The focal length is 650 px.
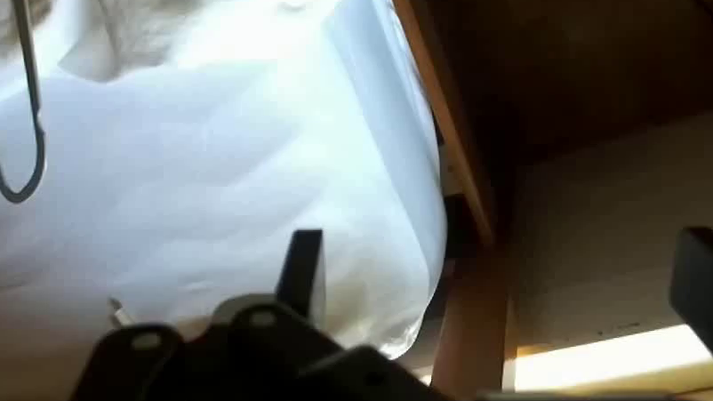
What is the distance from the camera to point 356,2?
0.648 meters

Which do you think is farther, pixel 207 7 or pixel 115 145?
pixel 115 145

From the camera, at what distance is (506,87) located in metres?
1.380

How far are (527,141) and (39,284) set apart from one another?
103.4cm

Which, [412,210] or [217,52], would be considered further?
[412,210]

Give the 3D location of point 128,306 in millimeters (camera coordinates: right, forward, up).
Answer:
(-229, 672, -106)

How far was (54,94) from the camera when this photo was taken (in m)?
0.597

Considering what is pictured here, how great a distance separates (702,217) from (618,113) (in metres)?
0.508

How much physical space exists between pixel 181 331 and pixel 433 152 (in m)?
0.360

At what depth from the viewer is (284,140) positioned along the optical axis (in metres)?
0.564

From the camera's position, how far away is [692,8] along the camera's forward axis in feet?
4.020

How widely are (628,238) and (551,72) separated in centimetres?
53.9

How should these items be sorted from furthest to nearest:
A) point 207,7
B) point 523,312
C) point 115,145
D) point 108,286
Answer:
point 523,312 > point 108,286 > point 115,145 > point 207,7

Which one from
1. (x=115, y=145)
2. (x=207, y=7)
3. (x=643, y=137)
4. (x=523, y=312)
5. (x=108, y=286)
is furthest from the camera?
(x=643, y=137)

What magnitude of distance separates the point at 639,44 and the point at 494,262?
719 millimetres

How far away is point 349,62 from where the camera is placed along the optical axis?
599 millimetres

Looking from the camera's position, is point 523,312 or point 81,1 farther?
point 523,312

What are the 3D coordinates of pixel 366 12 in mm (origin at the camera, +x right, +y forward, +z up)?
(11, 676, 198)

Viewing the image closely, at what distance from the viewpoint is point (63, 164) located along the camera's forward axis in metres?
0.636

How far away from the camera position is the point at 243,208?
596mm

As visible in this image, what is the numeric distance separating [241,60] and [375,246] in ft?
0.694

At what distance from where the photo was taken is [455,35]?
1.355 metres

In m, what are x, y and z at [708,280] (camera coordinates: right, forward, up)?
(0.078, 0.142, -0.018)
